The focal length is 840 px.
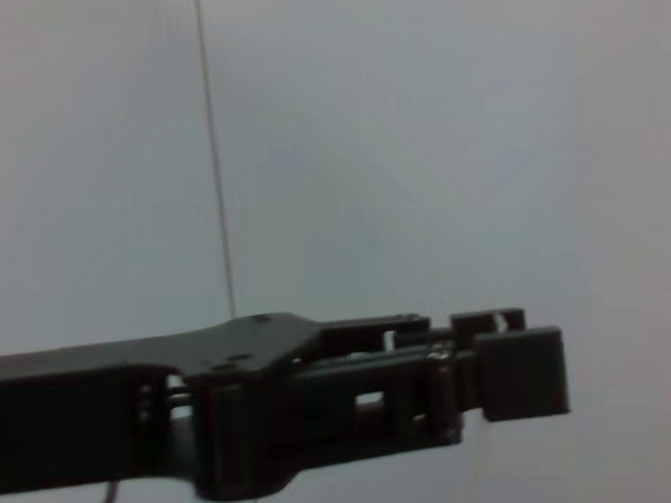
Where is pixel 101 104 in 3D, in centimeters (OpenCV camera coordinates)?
(-20.6, -13.0, 74.7)

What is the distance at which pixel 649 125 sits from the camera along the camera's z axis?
1.674 feet

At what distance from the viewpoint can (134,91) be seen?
0.728 metres

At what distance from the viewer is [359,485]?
0.562m

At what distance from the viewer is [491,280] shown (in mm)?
541

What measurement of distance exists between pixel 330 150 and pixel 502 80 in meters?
0.132

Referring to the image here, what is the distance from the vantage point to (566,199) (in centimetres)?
52.6

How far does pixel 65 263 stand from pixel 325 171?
0.267m

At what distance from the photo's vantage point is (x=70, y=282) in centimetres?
73.0

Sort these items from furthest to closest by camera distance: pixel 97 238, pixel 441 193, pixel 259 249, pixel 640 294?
pixel 97 238, pixel 259 249, pixel 441 193, pixel 640 294

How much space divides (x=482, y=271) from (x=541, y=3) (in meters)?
0.177

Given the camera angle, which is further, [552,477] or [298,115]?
[298,115]

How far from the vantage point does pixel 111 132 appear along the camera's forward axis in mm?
735

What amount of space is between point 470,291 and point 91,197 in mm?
360

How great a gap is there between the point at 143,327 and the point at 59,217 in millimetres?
147

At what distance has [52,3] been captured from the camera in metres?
0.803

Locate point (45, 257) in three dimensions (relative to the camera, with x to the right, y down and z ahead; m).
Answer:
(-0.258, 0.006, 0.750)

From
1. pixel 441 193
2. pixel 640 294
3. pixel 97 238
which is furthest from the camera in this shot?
pixel 97 238

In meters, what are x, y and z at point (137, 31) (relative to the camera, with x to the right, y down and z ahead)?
(-0.171, -0.190, 0.739)

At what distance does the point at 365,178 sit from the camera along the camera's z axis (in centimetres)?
60.0

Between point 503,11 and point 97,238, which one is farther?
point 97,238

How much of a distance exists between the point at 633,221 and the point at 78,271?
456mm

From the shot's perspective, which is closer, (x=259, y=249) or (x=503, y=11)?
(x=503, y=11)
